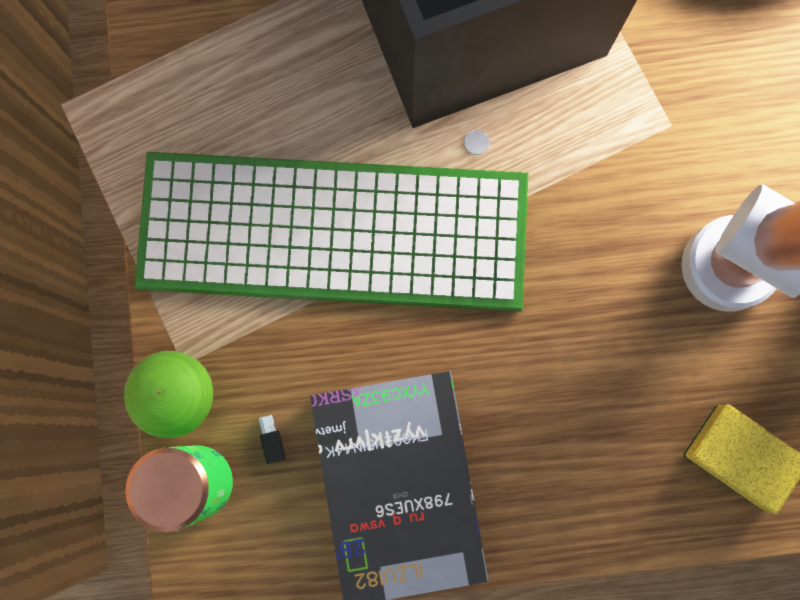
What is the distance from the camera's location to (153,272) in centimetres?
92.6

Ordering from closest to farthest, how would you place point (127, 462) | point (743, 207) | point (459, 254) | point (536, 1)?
point (536, 1), point (743, 207), point (459, 254), point (127, 462)

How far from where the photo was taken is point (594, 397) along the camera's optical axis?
92.7 cm

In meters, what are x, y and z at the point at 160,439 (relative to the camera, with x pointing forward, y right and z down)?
(0.923, -0.219, 0.128)

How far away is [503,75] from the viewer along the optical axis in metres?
0.906

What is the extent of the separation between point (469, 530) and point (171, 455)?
0.871ft

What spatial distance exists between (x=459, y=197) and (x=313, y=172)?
5.42 inches

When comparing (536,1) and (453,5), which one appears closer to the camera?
(536,1)

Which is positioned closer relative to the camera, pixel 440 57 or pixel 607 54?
pixel 440 57

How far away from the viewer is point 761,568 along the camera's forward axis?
1551mm

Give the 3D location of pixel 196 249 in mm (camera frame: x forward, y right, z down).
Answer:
(928, -187, -46)

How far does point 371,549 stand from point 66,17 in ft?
3.821

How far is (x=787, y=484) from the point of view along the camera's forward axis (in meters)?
0.882

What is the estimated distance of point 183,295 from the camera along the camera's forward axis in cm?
94.0

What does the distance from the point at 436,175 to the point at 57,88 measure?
2.869ft

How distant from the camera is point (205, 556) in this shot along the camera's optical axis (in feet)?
2.984

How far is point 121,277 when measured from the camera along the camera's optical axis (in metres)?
1.613
